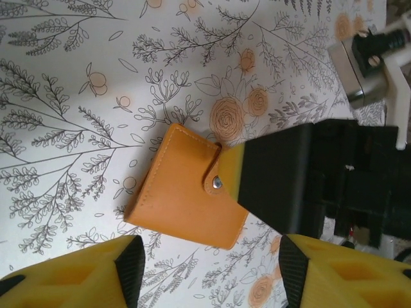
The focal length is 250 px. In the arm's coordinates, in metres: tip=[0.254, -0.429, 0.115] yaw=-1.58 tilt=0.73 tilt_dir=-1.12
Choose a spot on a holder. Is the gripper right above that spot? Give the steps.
Holder: pixel (183, 196)
Where the gripper would land: (122, 189)
Offset right in the image ≈ 0.039 m
Offset up in the image ≈ -0.009 m
Image right, in the arm's axes = (cos(yaw), sin(yaw)) = (cos(-1.58), sin(-1.58)) = (-0.009, -1.000)
Image up, in the arm's axes = (-sin(yaw), cos(yaw)) = (1.000, -0.009)
Move = offset right · image right + offset up · image up = 0.039 · (-0.009, -1.000) + (-0.009) · (1.000, -0.009) = (-0.009, -0.039) m
New position = tip + move = (0.254, -0.429) + (-0.009, -0.039) = (0.245, -0.468) m
Length of the move = √((-0.009)² + (-0.039)²) = 0.040 m
Lined up (within 0.02 m)? 0.040 ≥ 0.02, so no
